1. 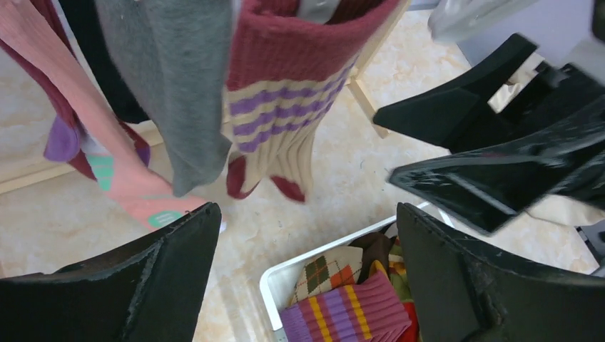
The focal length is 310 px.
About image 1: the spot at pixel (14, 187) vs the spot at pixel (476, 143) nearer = spot at pixel (476, 143)
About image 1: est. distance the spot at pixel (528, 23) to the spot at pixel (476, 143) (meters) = 0.67
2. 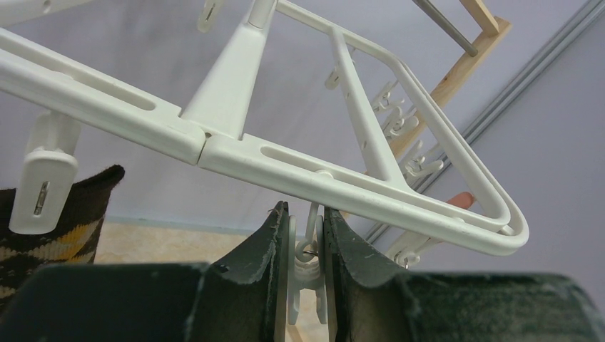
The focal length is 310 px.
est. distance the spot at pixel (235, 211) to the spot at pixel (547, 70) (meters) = 0.79
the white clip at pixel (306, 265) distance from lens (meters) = 0.12
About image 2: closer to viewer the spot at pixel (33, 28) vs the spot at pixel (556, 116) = spot at pixel (33, 28)
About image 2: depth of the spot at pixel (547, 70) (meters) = 0.70
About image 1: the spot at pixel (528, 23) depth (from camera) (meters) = 0.70
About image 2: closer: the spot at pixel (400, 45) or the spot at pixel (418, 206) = spot at pixel (418, 206)
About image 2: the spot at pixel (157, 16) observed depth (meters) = 0.41
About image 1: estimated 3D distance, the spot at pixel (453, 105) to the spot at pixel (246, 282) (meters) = 0.34
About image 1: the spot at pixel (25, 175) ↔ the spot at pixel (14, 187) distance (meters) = 0.02
